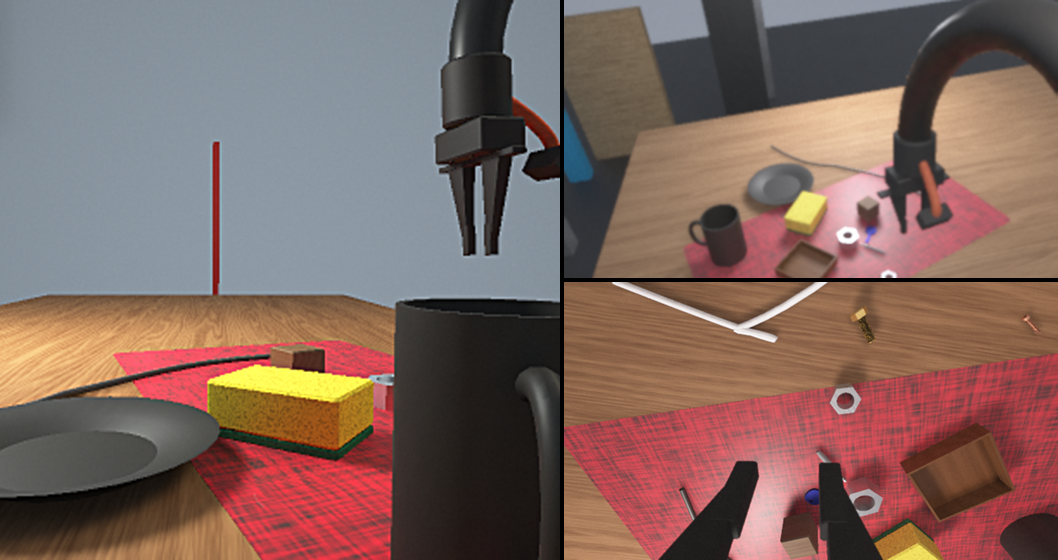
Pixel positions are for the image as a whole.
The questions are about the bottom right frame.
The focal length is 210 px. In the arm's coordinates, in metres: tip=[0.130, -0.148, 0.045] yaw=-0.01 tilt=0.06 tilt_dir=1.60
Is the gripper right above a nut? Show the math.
Nut: pixel (848, 405)
Going straight down, the gripper lands at: (802, 390)
Gap right in the image: about 0.046 m
Gap up in the image: about -0.013 m
Image right, in the arm's axes = (cos(yaw), sin(yaw)) = (cos(-0.01), sin(-0.01)) = (1.000, -0.010)
Image up, in the arm's axes = (-sin(yaw), cos(yaw)) = (0.010, 1.000)
Move = gap right * image right + gap up * image up = 0.046 * (1.000, -0.010) + (-0.013) * (0.010, 1.000) = (0.046, -0.013) m
Goal = tip + move = (0.130, -0.148) + (0.046, -0.013) = (0.176, -0.161) m
Distance to move = sqrt(0.046^2 + (-0.013)^2) = 0.048 m
Lined up (within 0.02 m)? 0.048 >= 0.02, so no
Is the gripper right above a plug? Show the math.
Plug: pixel (826, 460)
Going straight down, the gripper lands at: (802, 390)
Gap right in the image: about 0.029 m
Gap up in the image: about -0.079 m
Image right, in the arm's axes = (cos(yaw), sin(yaw)) = (cos(-0.01), sin(-0.01)) = (1.000, -0.010)
Image up, in the arm's axes = (-sin(yaw), cos(yaw)) = (0.010, 1.000)
Move = gap right * image right + gap up * image up = 0.029 * (1.000, -0.010) + (-0.079) * (0.010, 1.000) = (0.028, -0.079) m
Goal = tip + move = (0.130, -0.148) + (0.028, -0.079) = (0.158, -0.227) m
Distance to move = sqrt(0.028^2 + (-0.079)^2) = 0.084 m
Lined up (within 0.02 m)? 0.084 >= 0.02, so no
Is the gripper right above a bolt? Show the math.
Bolt: pixel (863, 323)
Going straight down, the gripper lands at: (802, 390)
Gap right in the image: about 0.052 m
Gap up in the image: about 0.061 m
Image right, in the arm's axes = (cos(yaw), sin(yaw)) = (cos(-0.01), sin(-0.01)) = (1.000, -0.010)
Image up, in the arm's axes = (-sin(yaw), cos(yaw)) = (0.010, 1.000)
Move = gap right * image right + gap up * image up = 0.052 * (1.000, -0.010) + 0.061 * (0.010, 1.000) = (0.053, 0.060) m
Goal = tip + move = (0.130, -0.148) + (0.053, 0.060) = (0.183, -0.088) m
Distance to move = sqrt(0.053^2 + 0.060^2) = 0.080 m
Lined up (within 0.02 m)? 0.080 >= 0.02, so no
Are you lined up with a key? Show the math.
Key: pixel (812, 497)
Going straight down, the gripper lands at: (802, 390)
Gap right in the image: about 0.014 m
Gap up in the image: about -0.138 m
Image right, in the arm's axes = (cos(yaw), sin(yaw)) = (cos(-0.01), sin(-0.01)) = (1.000, -0.010)
Image up, in the arm's axes = (-sin(yaw), cos(yaw)) = (0.010, 1.000)
Move = gap right * image right + gap up * image up = 0.014 * (1.000, -0.010) + (-0.138) * (0.010, 1.000) = (0.013, -0.138) m
Goal = tip + move = (0.130, -0.148) + (0.013, -0.138) = (0.143, -0.286) m
Distance to move = sqrt(0.013^2 + (-0.138)^2) = 0.139 m
Lined up (within 0.02 m)? 0.139 >= 0.02, so no
